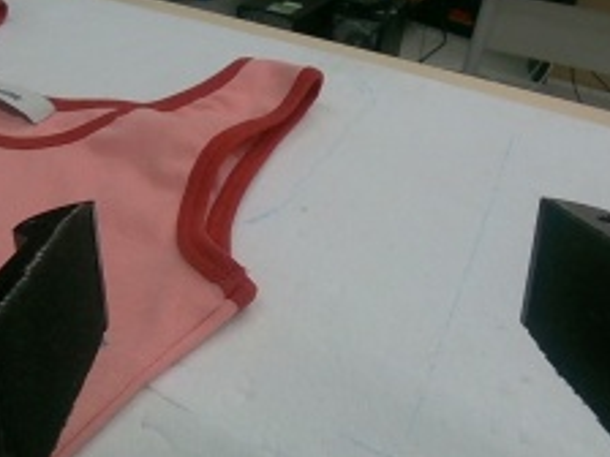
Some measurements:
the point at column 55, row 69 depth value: 0.307 meters.
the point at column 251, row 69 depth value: 0.294 meters.
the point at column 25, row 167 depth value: 0.223 meters.
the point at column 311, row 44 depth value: 0.381 meters.
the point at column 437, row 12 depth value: 2.294 meters.
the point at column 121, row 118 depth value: 0.242 meters.
